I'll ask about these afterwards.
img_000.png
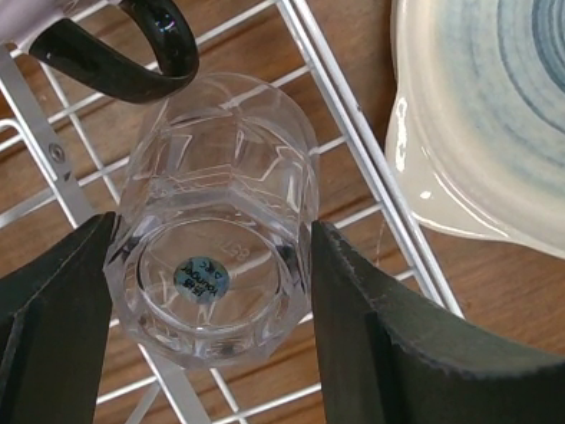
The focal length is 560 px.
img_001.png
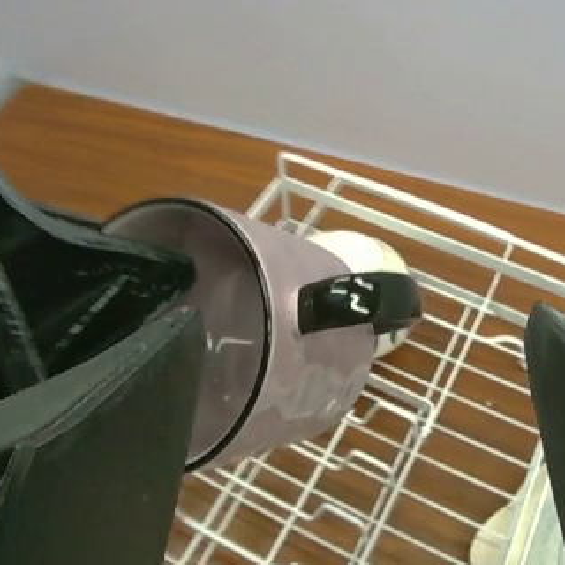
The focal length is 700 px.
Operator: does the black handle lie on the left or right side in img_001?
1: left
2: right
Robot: 2
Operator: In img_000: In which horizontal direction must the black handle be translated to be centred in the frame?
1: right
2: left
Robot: 1
